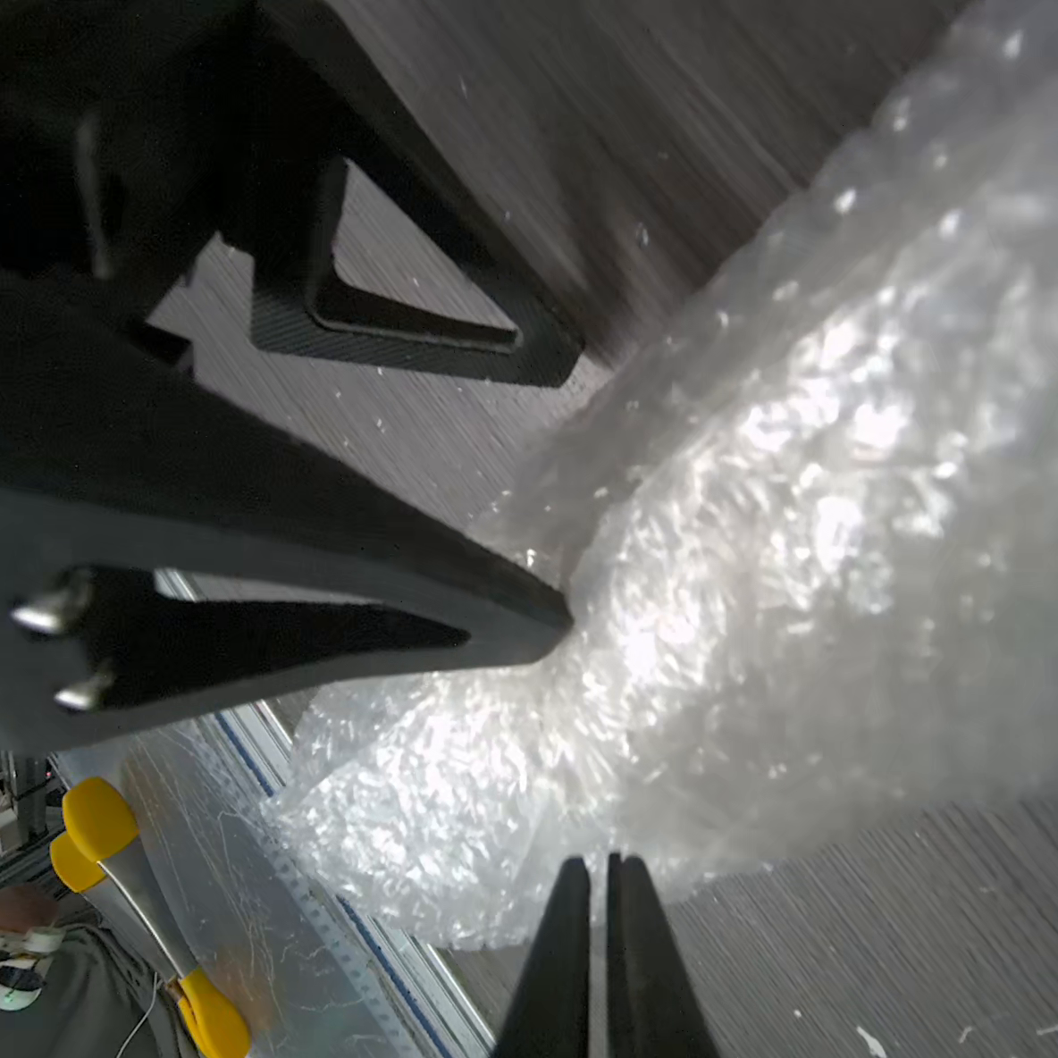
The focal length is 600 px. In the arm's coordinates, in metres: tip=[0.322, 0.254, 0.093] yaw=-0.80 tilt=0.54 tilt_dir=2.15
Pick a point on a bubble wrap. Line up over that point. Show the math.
Bubble wrap: pixel (1033, 497)
Where the gripper would land: (653, 834)
Offset right in the picture ≈ 0.041 m
Offset up in the picture ≈ 0.064 m
Picture right, in the arm's axes = (cos(yaw), sin(yaw)) = (cos(-0.80), sin(-0.80)) = (0.697, -0.717)
Picture up, in the arm's axes = (-sin(yaw), cos(yaw)) = (0.717, 0.697)
Move = offset right × picture right + offset up × picture up = 0.041 × (0.697, -0.717) + 0.064 × (0.717, 0.697) = (0.074, 0.015) m
Goal = tip + move = (0.322, 0.254) + (0.074, 0.015) = (0.396, 0.269) m
Distance to move = √(0.074² + 0.015²) = 0.076 m
Lined up before the move (within 0.02 m)? 0.076 ≥ 0.02, so no
